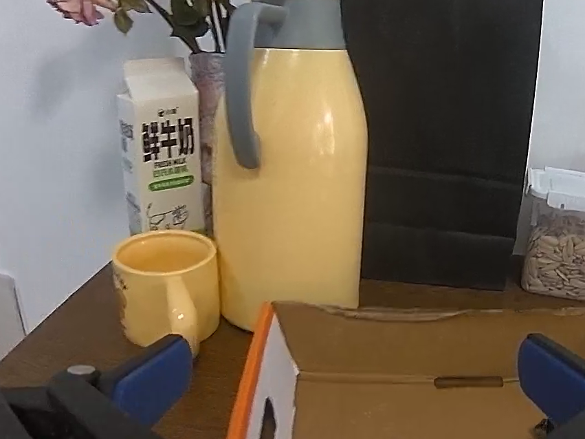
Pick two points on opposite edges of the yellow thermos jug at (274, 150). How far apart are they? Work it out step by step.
True span ≈ 12.8 cm
Edge pixels: (215, 148), (366, 155)
Span in the image = sqrt((366 - 215)^2 + (155 - 148)^2) = 151 px
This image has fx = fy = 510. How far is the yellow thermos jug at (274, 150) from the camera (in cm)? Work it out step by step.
Distance = focal length * true span / span in the image = 510 * 12.8 / 151 = 43.2 cm
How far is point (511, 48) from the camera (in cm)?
48.2
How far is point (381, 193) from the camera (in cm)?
55.4
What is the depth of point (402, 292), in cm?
55.2
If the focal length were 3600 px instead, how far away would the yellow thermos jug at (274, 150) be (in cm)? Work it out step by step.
Distance = focal length * true span / span in the image = 3600 * 12.8 / 151 = 305.2 cm
